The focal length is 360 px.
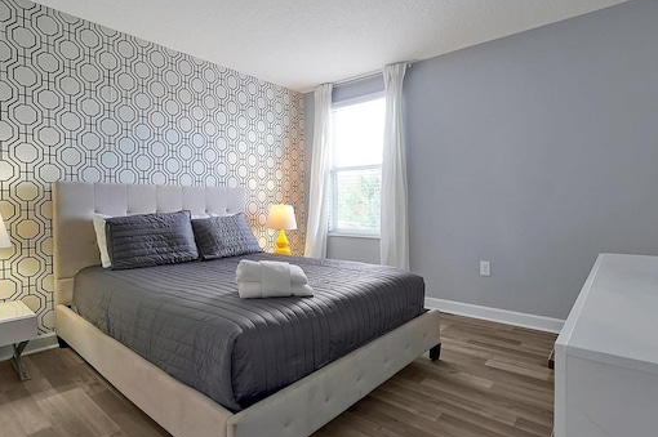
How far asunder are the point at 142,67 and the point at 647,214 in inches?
163

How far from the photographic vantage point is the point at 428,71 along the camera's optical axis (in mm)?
3602

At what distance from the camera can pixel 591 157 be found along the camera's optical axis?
2819mm

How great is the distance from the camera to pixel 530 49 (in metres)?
3.05

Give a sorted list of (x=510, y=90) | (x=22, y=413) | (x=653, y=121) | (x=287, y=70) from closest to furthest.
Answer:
1. (x=22, y=413)
2. (x=653, y=121)
3. (x=510, y=90)
4. (x=287, y=70)

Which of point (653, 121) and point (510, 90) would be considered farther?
point (510, 90)

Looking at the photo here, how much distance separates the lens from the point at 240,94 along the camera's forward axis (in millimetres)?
3945

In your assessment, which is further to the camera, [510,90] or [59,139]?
[510,90]

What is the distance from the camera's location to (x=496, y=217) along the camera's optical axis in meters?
3.25

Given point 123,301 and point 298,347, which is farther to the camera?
point 123,301

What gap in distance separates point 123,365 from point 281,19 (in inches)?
102

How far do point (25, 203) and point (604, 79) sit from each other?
4324 mm

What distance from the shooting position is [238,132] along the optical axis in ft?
12.9

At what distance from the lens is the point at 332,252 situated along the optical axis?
174 inches

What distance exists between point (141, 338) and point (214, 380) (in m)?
0.62

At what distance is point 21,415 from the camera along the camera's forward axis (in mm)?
1754

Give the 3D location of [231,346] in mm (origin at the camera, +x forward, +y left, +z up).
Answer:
(1289, 354, -463)

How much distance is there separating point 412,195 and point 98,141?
2885mm

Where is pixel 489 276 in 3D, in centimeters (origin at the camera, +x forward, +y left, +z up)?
(329, -145, -53)

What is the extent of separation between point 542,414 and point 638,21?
9.07ft

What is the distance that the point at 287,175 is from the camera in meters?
4.54

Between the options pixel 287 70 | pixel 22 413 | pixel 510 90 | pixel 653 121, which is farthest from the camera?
pixel 287 70

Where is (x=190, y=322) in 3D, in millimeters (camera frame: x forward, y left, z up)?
(1490, 583, -439)
